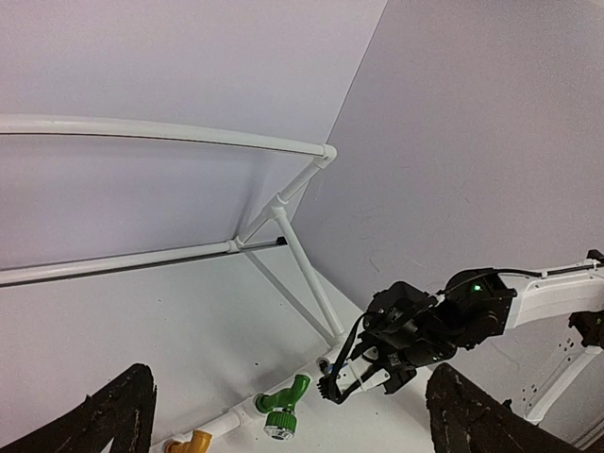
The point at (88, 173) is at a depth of 49.8 centimetres.
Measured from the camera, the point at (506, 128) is 57.7 centimetres away.
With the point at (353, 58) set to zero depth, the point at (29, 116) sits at -53.8 centimetres.
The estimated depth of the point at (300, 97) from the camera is 74.9 centimetres.
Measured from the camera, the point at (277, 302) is 72.7 centimetres away.
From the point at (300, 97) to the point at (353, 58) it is 20.4 centimetres.
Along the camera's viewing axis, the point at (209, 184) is 71.4 centimetres out.
